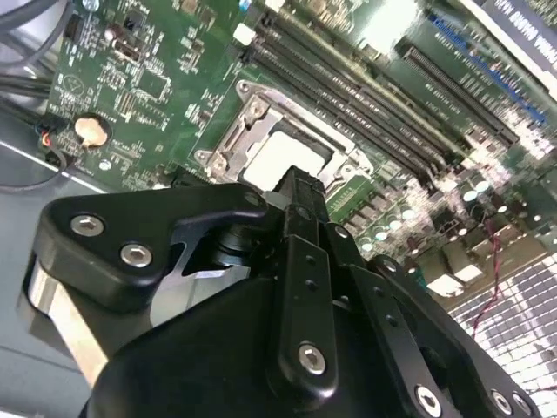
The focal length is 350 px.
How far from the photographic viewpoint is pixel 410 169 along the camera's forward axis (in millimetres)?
225

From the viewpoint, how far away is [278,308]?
7.4 centimetres

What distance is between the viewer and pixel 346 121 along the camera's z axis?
208 mm

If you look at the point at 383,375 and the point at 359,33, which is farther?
the point at 359,33

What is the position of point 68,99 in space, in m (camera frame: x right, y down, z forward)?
(-0.131, -0.067, 0.215)

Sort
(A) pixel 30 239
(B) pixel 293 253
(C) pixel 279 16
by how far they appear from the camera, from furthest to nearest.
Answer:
(A) pixel 30 239 > (C) pixel 279 16 > (B) pixel 293 253

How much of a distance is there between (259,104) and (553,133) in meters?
0.180

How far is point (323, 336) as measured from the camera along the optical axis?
0.229ft

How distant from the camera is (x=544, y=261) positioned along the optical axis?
28.2 centimetres

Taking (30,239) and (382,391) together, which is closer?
(382,391)

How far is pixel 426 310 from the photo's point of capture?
0.337 ft

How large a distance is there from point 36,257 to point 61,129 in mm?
184

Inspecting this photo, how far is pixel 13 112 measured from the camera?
23.8 cm

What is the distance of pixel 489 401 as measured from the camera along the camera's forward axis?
7.6cm

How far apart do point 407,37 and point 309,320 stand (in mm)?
168

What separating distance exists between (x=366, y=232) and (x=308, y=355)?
0.699 ft

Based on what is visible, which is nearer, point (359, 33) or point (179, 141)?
point (359, 33)

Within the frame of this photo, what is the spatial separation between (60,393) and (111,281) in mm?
133

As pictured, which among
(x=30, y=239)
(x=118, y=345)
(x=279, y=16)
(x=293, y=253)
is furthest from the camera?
(x=30, y=239)

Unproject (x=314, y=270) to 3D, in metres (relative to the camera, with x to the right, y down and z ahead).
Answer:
(0.010, 0.017, 0.090)

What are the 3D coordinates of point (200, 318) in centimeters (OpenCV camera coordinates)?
(-1.5, 2.2, 6.9)

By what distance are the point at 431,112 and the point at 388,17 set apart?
0.061 meters

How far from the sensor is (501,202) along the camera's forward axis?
0.232 m
